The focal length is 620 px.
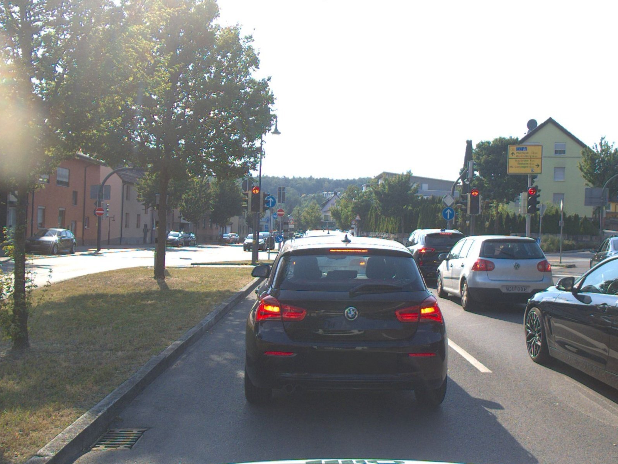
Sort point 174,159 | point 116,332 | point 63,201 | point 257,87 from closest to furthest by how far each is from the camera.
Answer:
1. point 116,332
2. point 174,159
3. point 257,87
4. point 63,201

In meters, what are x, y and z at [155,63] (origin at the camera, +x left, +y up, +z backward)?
(1.97, 2.05, -8.03)

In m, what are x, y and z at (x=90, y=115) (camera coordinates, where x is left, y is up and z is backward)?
(2.53, 1.28, -7.26)

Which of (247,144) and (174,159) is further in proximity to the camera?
(247,144)

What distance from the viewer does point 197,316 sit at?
399 inches

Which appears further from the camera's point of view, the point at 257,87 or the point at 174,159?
the point at 257,87

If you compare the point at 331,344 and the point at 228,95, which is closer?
the point at 331,344

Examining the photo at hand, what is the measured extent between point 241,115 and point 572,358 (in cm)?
1098

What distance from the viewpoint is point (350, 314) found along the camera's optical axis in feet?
16.0

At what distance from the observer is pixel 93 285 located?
634 inches

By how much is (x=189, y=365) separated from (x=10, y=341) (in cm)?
197

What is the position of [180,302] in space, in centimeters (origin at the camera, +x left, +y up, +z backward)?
(250, -131, -1218)

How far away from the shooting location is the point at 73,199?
166 feet

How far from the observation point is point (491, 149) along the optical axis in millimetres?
54289

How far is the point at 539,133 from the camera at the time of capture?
69.1 metres

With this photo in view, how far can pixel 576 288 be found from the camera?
6476 mm

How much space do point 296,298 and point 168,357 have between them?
254cm

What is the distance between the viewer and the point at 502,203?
5846cm

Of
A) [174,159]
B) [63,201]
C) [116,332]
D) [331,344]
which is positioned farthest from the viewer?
[63,201]

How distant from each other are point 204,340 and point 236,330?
107cm

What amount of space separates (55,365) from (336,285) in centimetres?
317

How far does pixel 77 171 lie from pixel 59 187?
11.9ft

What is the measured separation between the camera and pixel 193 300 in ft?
41.0
